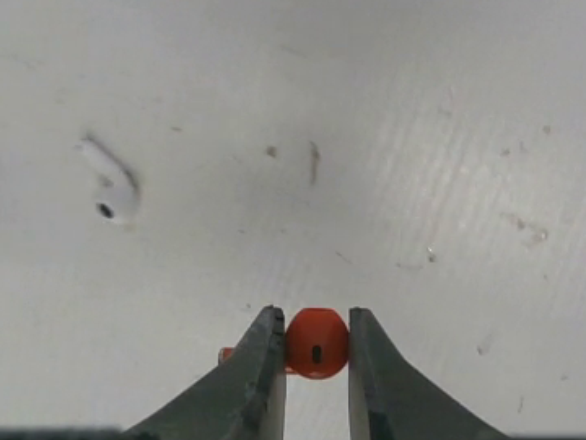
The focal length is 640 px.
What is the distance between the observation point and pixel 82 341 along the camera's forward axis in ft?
0.828

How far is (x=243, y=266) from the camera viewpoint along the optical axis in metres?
0.244

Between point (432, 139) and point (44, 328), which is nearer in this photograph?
point (432, 139)

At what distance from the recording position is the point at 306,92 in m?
0.230

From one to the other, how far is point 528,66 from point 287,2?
89mm

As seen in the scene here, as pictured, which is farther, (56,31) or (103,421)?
(103,421)

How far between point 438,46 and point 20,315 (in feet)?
0.620

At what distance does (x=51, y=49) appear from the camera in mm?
232

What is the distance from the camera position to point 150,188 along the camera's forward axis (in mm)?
240

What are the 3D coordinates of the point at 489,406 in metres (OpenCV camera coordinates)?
(0.080, 0.076, 0.250)

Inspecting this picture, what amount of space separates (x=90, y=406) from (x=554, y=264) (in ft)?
0.632

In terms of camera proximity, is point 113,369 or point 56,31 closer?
point 56,31

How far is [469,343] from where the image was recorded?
0.804 ft

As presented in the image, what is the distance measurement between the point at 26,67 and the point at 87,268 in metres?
0.076

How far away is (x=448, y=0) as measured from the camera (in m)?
0.222

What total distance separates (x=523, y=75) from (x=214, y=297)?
14.1 cm

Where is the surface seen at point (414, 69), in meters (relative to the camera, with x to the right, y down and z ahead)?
(0.044, -0.054, 0.227)

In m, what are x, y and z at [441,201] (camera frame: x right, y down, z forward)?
(0.056, -0.007, 0.235)

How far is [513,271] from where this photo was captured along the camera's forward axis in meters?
0.239

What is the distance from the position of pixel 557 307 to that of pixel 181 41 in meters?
0.173

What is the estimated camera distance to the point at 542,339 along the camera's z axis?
0.799ft
